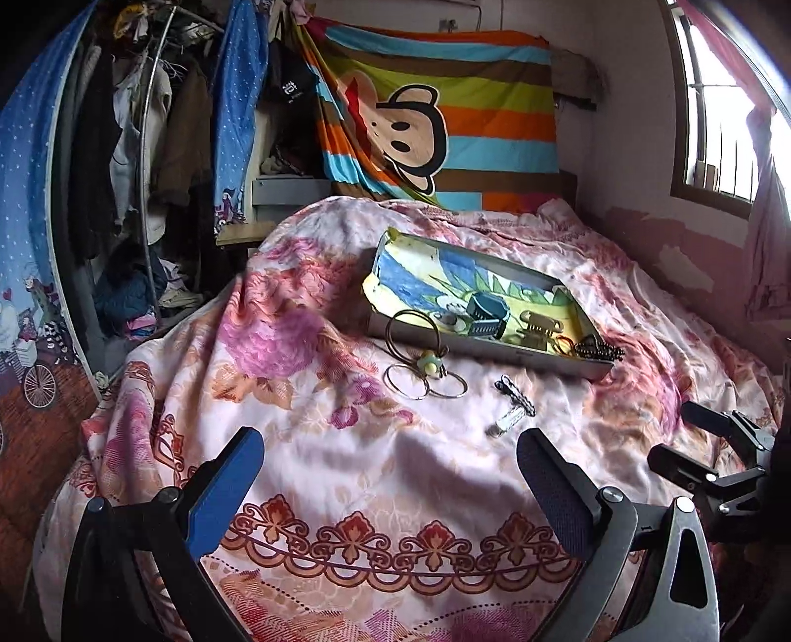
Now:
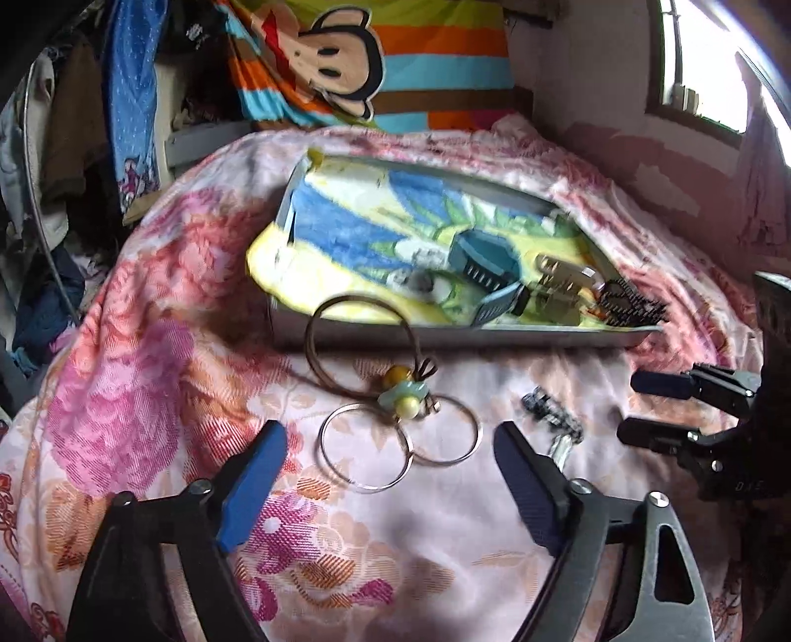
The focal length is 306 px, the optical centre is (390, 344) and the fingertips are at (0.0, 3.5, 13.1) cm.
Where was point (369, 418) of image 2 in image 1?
[411, 372]
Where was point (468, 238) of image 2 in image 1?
[479, 296]
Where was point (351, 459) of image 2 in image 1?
[400, 384]
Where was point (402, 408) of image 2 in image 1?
[428, 368]
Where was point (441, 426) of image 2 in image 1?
[447, 384]
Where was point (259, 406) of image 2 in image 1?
[359, 353]
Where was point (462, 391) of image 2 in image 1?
[461, 372]
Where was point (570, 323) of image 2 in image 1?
[536, 348]
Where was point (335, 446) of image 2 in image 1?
[393, 377]
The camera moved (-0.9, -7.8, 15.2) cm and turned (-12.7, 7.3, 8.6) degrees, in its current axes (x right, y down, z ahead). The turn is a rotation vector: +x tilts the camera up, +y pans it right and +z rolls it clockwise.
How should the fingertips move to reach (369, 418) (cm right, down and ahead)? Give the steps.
In image 1: (411, 372)
Lens distortion: small
Without the rotation = (411, 372) rotated by (12.7, -7.3, -8.6) degrees = (371, 304)
Parallax in y = 304 - 418 = -114 px
Pixels from centre = 304 - 344 = -40 px
Depth = (focal length * move down - pixels from centre * move ahead) / parallax = (306 * (-7.8) - (-40) * 15.2) / (-114) = (-2386.8 - (-608)) / (-114) = -1778.8 / (-114) = 15.6 cm
Right of the camera = (x - centre x) * depth / focal length = (369 - 390) * 15.6 / 306 = -1.1 cm
Down from the camera = (y - centre y) * depth / focal length = (418 - 344) * 15.6 / 306 = 3.8 cm
Offset = (right, down, depth) - fingertips = (-1.1, 3.8, 15.6) - (0.0, 3.5, 13.1) = (-1.1, 0.3, 2.5) cm
Would the fingertips close on that exact spot? no
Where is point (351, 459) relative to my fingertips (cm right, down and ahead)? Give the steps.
In image 1: (400, 384)
Lens distortion: small
Without the rotation = (400, 384) rotated by (12.7, -7.3, -8.6) degrees = (362, 317)
Parallax in y = 317 - 459 = -142 px
Pixels from centre = 317 - 344 = -27 px
Depth = (focal length * move down - pixels from centre * move ahead) / parallax = (306 * (-7.8) - (-27) * 15.2) / (-142) = (-2386.8 - (-410.4)) / (-142) = -1976.4 / (-142) = 13.9 cm
Right of the camera ~ -1.9 cm
Down from the camera ~ 5.6 cm
Offset = (right, down, depth) - fingertips = (-1.9, 5.6, 13.9) - (0.0, 3.5, 13.1) = (-1.9, 2.1, 0.8) cm
Would the fingertips close on that exact spot? no
